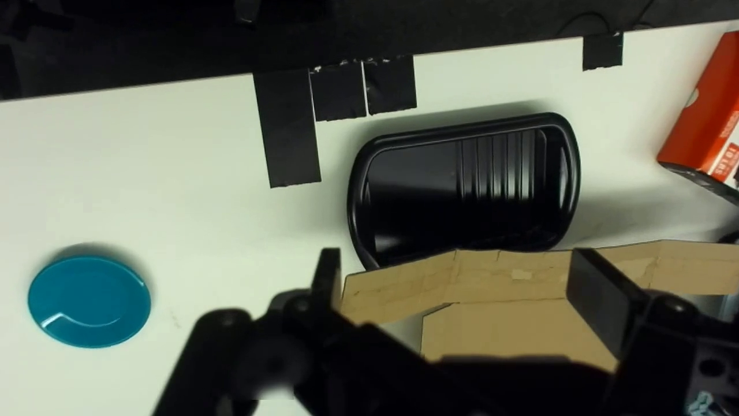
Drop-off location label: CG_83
**Question:** distance from camera to the black tray at (462, 190), in centimeters?
**Answer:** 46.5 centimeters

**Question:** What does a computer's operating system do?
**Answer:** It manages the computer's hardware and lets other programs run on it.

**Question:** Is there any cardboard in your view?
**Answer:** Yes, there is brown cardboard near the bottom of the view.

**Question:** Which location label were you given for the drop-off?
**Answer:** CG_83

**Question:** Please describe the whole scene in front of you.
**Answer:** I'm looking at a white surface with a black container near the middle, a round teal object on the left and an orange-red box at the right edge. Part of an open cardboard box is near the bottom, and my dark gripper fingers reach in from below. Strips of black tape run along the top edge of the white surface.

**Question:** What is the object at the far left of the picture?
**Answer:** It is a round, shiny teal object that looks like a small plate.

